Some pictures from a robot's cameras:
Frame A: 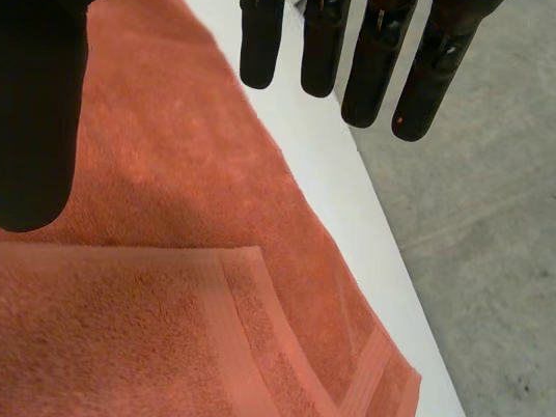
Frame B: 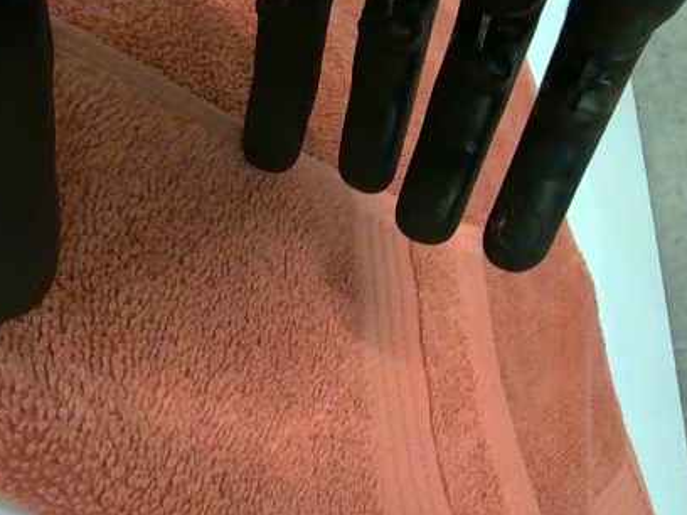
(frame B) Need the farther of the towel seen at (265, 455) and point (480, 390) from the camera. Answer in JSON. {"value": "point (480, 390)"}
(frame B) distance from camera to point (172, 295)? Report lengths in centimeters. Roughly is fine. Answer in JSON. {"value_cm": 13}
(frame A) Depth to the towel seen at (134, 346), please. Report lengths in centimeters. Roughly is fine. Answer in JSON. {"value_cm": 20}
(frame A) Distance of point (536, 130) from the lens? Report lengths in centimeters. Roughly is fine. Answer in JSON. {"value_cm": 54}
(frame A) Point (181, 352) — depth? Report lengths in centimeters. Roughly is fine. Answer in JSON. {"value_cm": 22}
